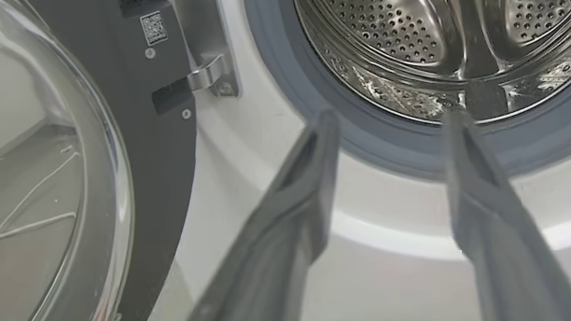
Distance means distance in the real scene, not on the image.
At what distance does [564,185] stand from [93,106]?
374 millimetres

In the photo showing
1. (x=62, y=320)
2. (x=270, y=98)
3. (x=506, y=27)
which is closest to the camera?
(x=62, y=320)

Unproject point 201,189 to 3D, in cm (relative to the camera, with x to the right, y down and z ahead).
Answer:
(-7.9, 2.7, 48.6)

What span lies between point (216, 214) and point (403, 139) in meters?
0.20

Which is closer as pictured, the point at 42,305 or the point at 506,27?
the point at 42,305

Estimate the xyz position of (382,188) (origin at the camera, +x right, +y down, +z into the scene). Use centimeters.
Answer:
(9.3, 2.8, 44.8)

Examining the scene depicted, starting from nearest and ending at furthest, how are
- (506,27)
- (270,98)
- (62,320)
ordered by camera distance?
(62,320) → (270,98) → (506,27)

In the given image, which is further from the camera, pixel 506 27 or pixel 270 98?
pixel 506 27

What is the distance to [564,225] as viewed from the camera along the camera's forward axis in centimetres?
40.6

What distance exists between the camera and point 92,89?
0.777ft

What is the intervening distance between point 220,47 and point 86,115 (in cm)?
17.2

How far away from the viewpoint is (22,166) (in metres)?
0.31

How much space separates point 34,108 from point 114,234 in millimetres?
84

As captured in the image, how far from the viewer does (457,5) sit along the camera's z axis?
68.1 centimetres

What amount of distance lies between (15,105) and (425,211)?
336 mm

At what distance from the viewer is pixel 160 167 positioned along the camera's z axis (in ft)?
1.23

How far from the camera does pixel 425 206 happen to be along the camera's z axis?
1.464 feet

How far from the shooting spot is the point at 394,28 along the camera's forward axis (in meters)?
0.74

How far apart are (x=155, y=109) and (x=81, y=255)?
0.11 meters

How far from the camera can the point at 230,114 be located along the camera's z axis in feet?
1.47

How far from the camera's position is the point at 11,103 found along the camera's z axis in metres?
0.28

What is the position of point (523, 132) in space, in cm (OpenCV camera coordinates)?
(21.9, -2.2, 39.5)

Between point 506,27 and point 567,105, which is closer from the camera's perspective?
point 567,105
